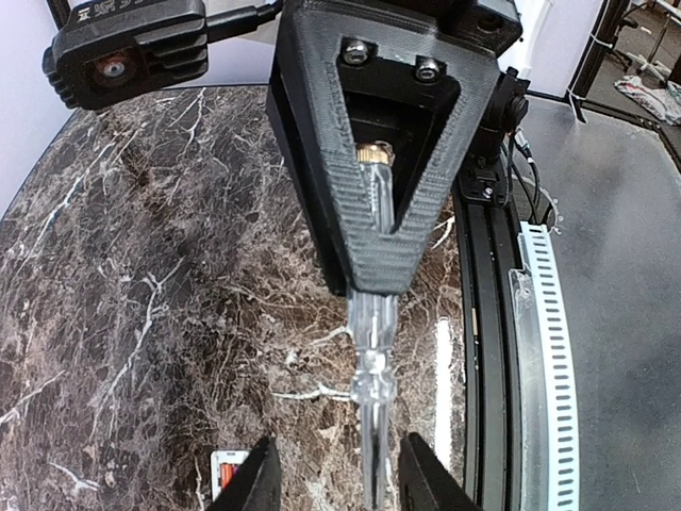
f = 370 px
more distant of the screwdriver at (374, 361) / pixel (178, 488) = pixel (178, 488)
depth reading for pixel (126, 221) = 42.6 cm
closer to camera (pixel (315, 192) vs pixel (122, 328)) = pixel (315, 192)
